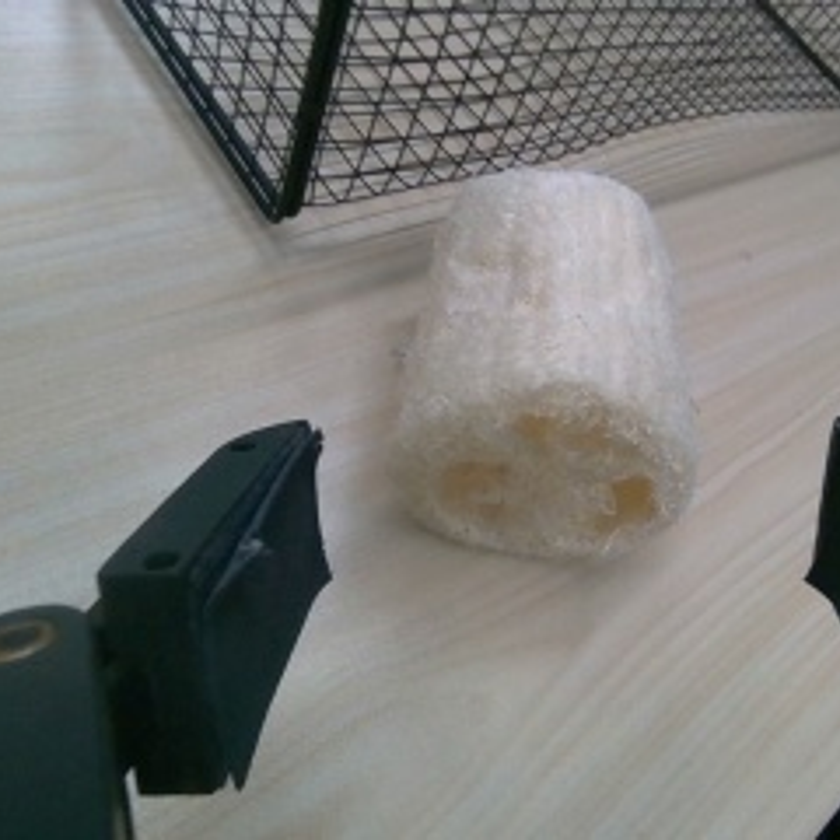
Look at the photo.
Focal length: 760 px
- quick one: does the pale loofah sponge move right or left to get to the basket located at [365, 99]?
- left
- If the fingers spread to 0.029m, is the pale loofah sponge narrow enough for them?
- nope
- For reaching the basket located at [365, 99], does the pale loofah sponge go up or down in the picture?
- up
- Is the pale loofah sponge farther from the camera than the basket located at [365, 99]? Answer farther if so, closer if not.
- closer
